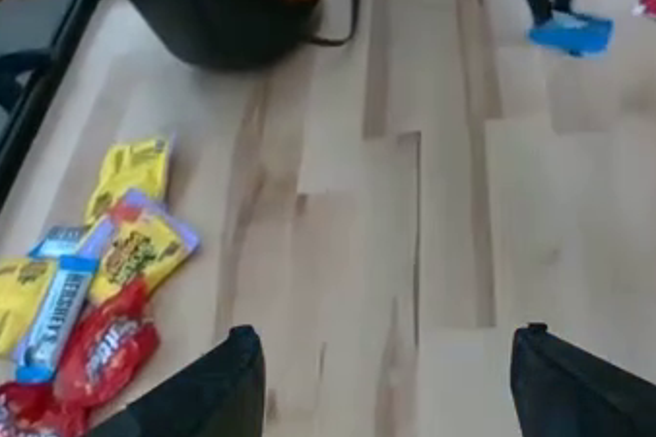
If this photo were rotated a quarter turn anticlockwise, which part would the red candy packet at 115,338 end up in, top or bottom?
=> bottom
Does dragging the red candy packet at 115,338 leftward take it away from the middle of the image?
=> yes
